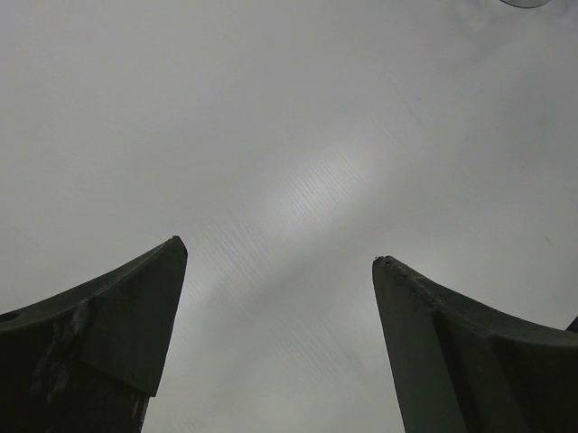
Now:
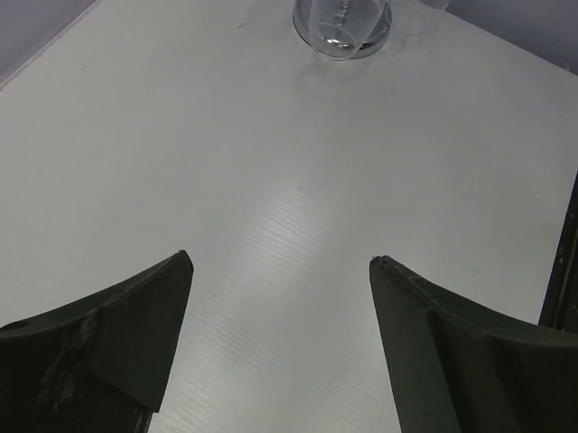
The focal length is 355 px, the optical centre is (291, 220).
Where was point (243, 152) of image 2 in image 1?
[379, 45]
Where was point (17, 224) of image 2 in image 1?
[164, 20]
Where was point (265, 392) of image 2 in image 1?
[326, 251]
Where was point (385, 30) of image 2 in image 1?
out of view
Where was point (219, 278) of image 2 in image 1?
[320, 141]
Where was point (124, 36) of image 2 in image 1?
out of view
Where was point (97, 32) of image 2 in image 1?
out of view
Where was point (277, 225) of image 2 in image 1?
[387, 120]
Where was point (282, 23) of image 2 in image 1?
out of view
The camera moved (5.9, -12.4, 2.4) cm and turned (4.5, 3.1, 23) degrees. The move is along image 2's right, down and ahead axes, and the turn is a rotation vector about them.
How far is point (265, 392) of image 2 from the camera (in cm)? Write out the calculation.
Match in image 1: (326, 251)
Lens distortion: small
Without the rotation = (326, 251) rotated by (-4.5, -3.1, -23) degrees = (322, 266)
Parallax in y = 266 - 392 = -126 px
Pixels from centre = 266 - 220 = 46 px
Depth = (focal length * move down - pixels from centre * move ahead) / parallax = (355 * (-12.4) - 46 * 2.4) / (-126) = (-4402 - 110.4) / (-126) = -4512.4 / (-126) = 35.8 cm
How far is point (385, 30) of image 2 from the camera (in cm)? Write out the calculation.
Match in image 1: out of view, so can't triangulate
Depth: about 53.3 cm
